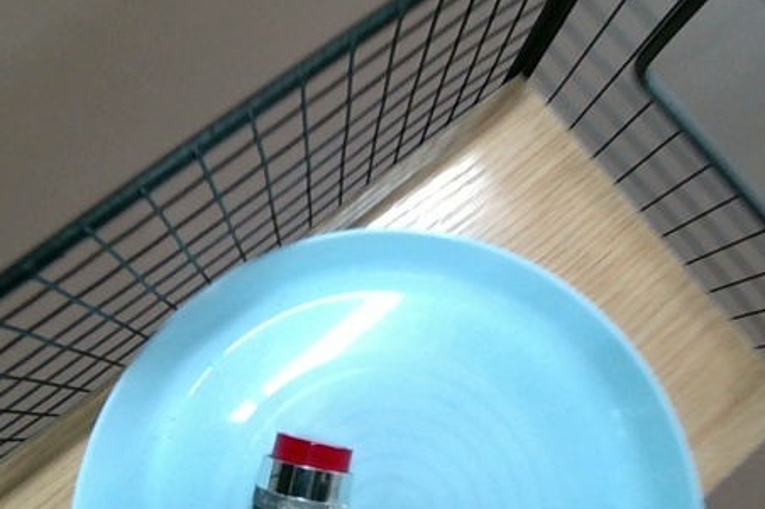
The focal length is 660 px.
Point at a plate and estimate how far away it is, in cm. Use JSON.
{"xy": [510, 428], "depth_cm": 21.3}
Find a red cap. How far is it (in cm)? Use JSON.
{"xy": [295, 450], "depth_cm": 19.1}
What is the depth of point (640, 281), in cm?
23.3
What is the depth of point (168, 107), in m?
0.398
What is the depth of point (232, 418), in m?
0.205
